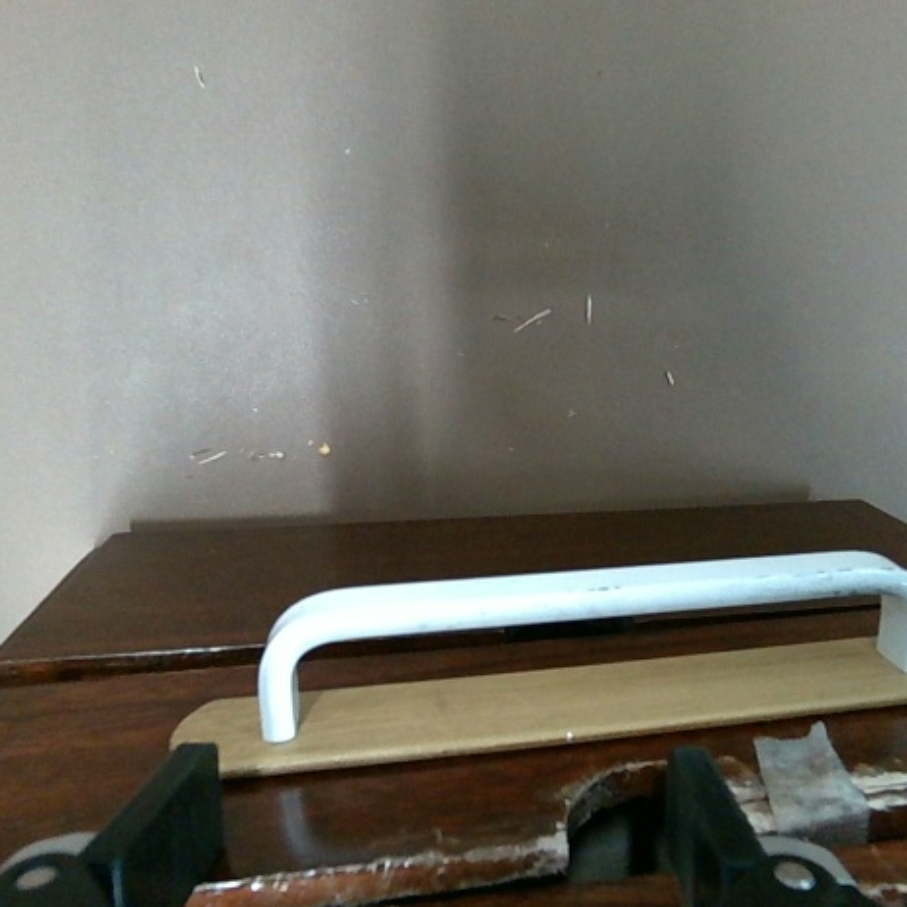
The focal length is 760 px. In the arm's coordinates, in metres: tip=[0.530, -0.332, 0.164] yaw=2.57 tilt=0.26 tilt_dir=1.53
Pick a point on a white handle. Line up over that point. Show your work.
White handle: pixel (440, 607)
Where the gripper would land: (445, 767)
Gap right in the image ≈ 0.002 m
Gap up in the image ≈ 0.030 m
Image right, in the arm's axes = (cos(yaw), sin(yaw)) = (cos(2.57), sin(2.57)) = (-0.841, 0.541)
Image up, in the arm's axes = (-sin(yaw), cos(yaw)) = (-0.541, -0.841)
Move = gap right × image right + gap up × image up = 0.002 × (-0.841, 0.541) + 0.030 × (-0.541, -0.841) = (-0.018, -0.024) m
Target = tip + move = (0.530, -0.332) + (-0.018, -0.024) = (0.512, -0.356) m
Distance to move = √((-0.018)² + (-0.024)²) = 0.030 m
Lined up to begin with (within 0.02 m)? 0.030 ≥ 0.02, so no
